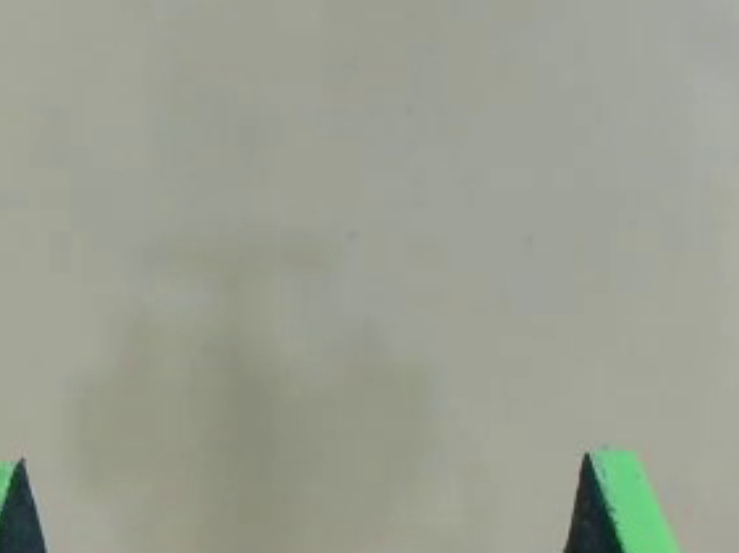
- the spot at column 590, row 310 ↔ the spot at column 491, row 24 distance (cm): 15.5
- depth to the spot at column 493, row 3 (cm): 48.1
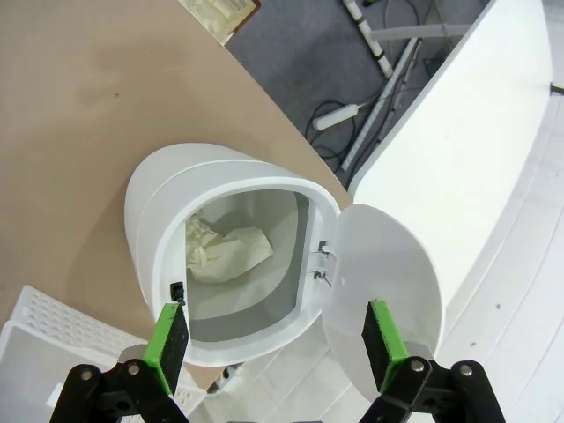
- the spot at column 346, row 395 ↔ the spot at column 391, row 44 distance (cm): 173.9
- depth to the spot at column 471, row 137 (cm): 56.3
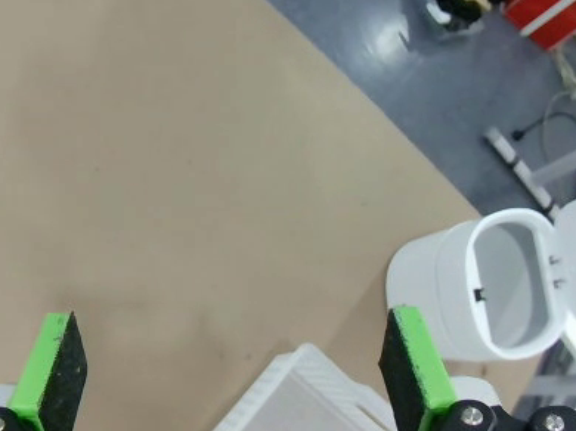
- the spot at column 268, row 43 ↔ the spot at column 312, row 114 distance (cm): 9.3
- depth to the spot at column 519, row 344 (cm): 47.2
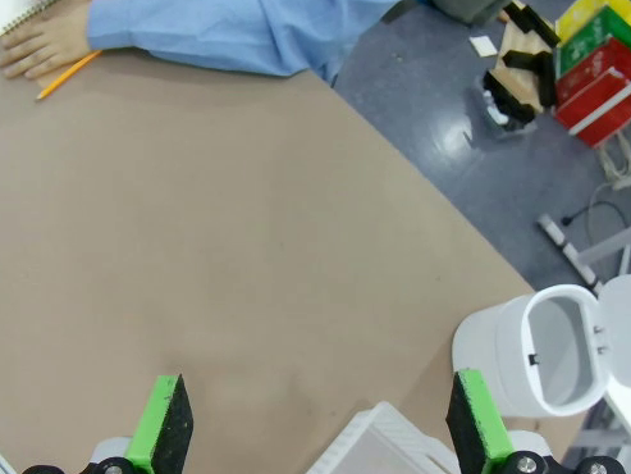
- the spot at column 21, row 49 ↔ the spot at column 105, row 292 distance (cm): 35.5
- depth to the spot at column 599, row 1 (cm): 194.4
